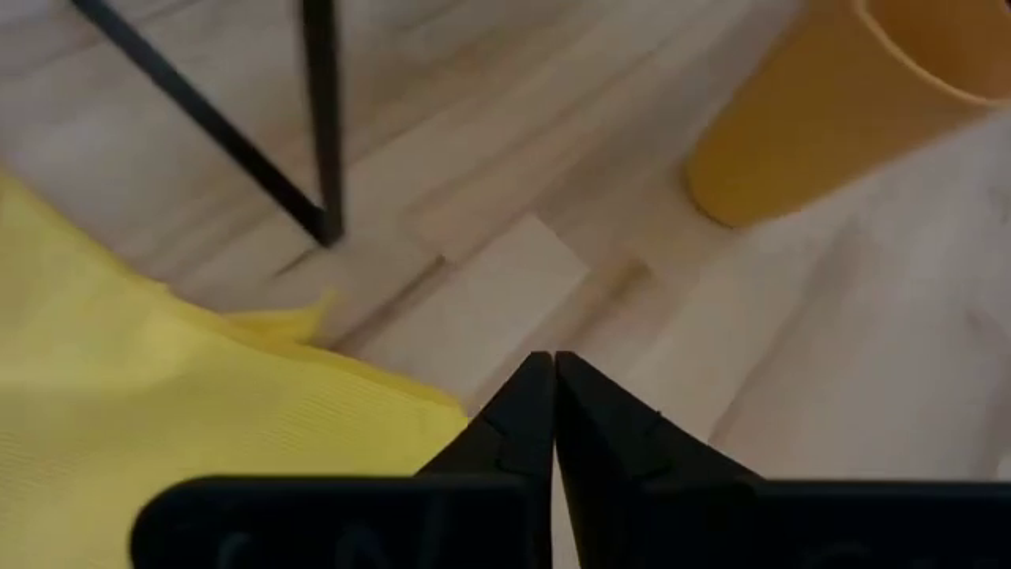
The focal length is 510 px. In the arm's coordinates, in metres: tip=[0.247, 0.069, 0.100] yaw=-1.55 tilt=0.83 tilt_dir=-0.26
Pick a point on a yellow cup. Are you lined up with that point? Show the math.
Yellow cup: pixel (886, 70)
Spot straight below the gripper: (455, 450)
Gap right in the picture ≈ 0.121 m
Gap up in the picture ≈ 0.115 m
Picture right, in the arm's axes = (cos(yaw), sin(yaw)) = (cos(-1.55), sin(-1.55)) = (0.021, -1.000)
Picture up, in the arm's axes = (-sin(yaw), cos(yaw)) = (1.000, 0.021)
Move = gap right · picture right + gap up · picture up = 0.121 · (0.021, -1.000) + 0.115 · (1.000, 0.021) = (0.118, -0.119) m
Goal = tip + move = (0.247, 0.069) + (0.118, -0.119) = (0.365, -0.050) m
Length of the move = √(0.118² + (-0.119)²) = 0.168 m
Lined up (within 0.02 m)? 0.168 ≥ 0.02, so no
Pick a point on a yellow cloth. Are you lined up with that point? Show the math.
Yellow cloth: pixel (160, 394)
Spot straight below the gripper: (455, 450)
Gap right in the picture ≈ -0.099 m
Gap up in the picture ≈ 0.008 m
Picture right, in the arm's axes = (cos(yaw), sin(yaw)) = (cos(-1.55), sin(-1.55)) = (0.021, -1.000)
Picture up, in the arm's axes = (-sin(yaw), cos(yaw)) = (1.000, 0.021)
Move = gap right · picture right + gap up · picture up = -0.099 · (0.021, -1.000) + 0.008 · (1.000, 0.021) = (0.006, 0.099) m
Goal = tip + move = (0.247, 0.069) + (0.006, 0.099) = (0.253, 0.168) m
Length of the move = √(0.006² + 0.099²) = 0.099 m
Lined up (within 0.02 m)? 0.099 ≥ 0.02, so no
